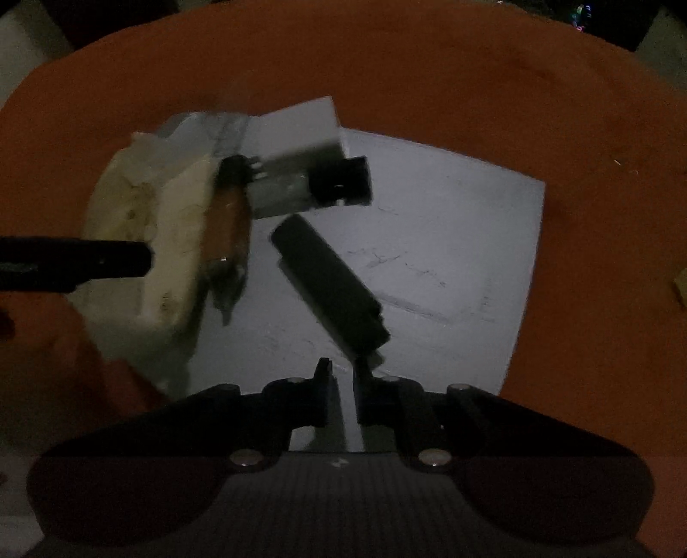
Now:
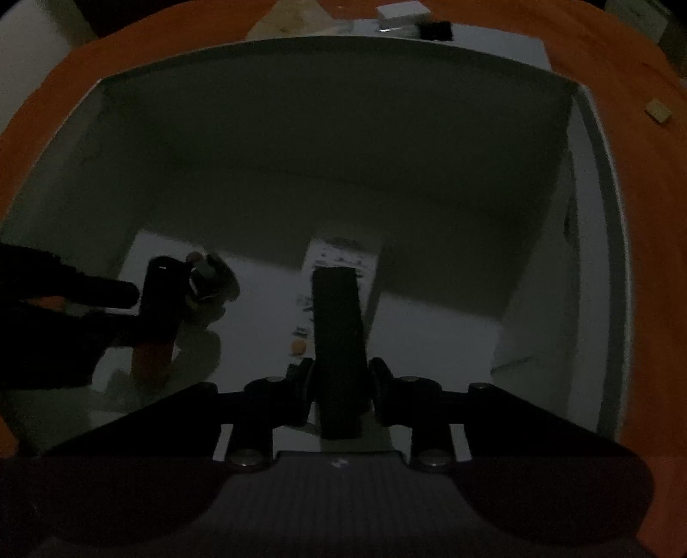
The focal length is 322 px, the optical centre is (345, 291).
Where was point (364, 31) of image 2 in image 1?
[250, 140]
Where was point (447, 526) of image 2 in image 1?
on the gripper
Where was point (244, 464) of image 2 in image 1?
on the gripper
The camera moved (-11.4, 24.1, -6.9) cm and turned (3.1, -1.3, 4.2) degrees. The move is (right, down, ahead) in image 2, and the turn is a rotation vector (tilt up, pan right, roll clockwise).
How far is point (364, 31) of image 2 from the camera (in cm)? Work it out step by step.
Match in image 1: (250, 140)
Lens distortion: too large to triangulate
Depth ≈ 33.4 cm
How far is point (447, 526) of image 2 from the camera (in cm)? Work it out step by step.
Match in image 1: it moves with the camera, so can't triangulate
Depth ≈ 3.8 cm
